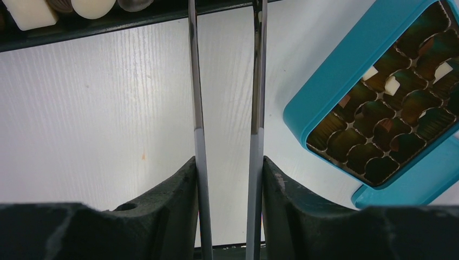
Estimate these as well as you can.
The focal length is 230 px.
<question>Does the white block at column 34, row 15 fall inside the left half of the frame?</question>
<answer>yes</answer>
<question>If only the gripper can be moved, which way, left or right, should it go in the camera image to line up with the white block at column 34, row 15?</question>
<answer>left</answer>
